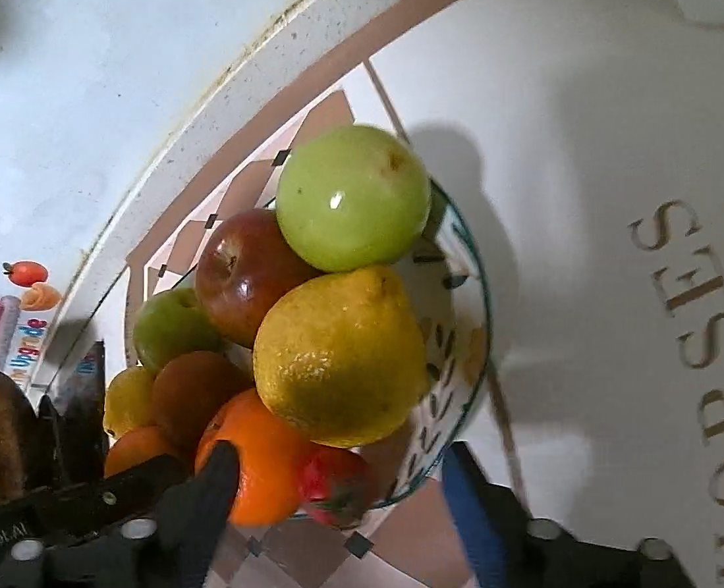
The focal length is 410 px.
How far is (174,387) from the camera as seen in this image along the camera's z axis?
187 mm

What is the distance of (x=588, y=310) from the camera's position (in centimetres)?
13.2

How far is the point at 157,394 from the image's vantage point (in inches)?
7.50

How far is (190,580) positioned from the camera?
0.063 meters

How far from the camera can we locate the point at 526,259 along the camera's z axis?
5.95 inches

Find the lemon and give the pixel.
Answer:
[339,355]

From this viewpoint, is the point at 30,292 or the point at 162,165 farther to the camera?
the point at 30,292

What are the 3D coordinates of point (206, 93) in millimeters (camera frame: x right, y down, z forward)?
(-115, -158, 270)

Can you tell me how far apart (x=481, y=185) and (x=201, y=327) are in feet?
0.546

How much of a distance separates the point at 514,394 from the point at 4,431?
0.474 meters

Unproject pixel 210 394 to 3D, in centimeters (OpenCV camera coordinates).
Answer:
(-7.5, 4.8, 18.7)

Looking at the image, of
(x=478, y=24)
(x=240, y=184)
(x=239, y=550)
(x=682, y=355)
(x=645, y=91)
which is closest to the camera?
(x=682, y=355)

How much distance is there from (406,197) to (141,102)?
255 millimetres

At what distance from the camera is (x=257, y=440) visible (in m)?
0.141

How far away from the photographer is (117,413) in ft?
0.706

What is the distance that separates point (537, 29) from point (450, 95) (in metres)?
0.064

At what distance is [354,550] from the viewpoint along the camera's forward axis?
16.6 cm

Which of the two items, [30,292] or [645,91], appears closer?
[645,91]
